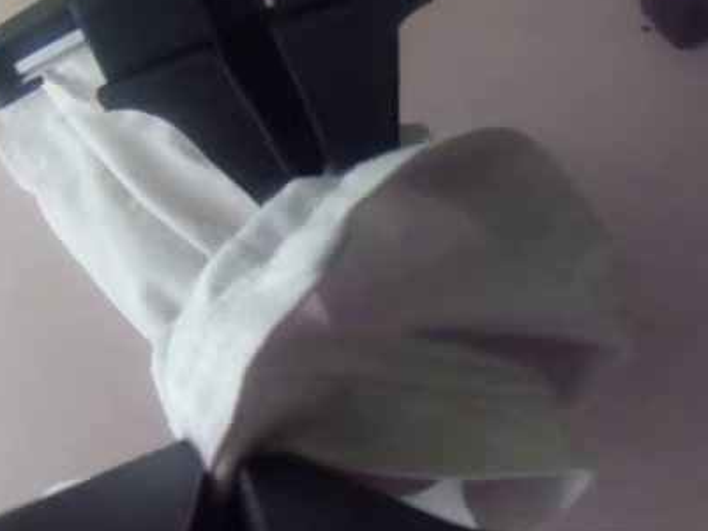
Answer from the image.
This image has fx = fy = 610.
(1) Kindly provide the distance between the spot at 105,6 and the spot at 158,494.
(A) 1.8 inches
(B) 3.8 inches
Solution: B
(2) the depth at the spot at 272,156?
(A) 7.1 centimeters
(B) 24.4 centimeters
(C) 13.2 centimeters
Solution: C
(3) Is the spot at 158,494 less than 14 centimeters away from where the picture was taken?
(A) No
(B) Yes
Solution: B
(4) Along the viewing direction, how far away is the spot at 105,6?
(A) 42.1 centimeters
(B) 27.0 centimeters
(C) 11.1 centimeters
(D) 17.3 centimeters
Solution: C
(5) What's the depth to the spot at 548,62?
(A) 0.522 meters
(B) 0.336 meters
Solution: B
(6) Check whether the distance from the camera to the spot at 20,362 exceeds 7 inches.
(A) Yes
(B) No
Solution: A
